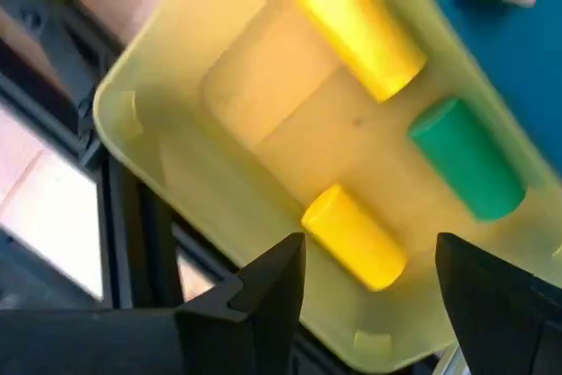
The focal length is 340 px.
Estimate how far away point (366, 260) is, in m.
0.195
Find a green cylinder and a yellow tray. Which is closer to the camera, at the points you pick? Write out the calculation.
Green cylinder: pixel (449, 134), depth ≈ 15.7 cm
Yellow tray: pixel (240, 120), depth ≈ 19.6 cm
Depths: 15.7 < 19.6
Answer: green cylinder
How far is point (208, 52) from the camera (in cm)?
16.9
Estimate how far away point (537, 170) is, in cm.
12.1
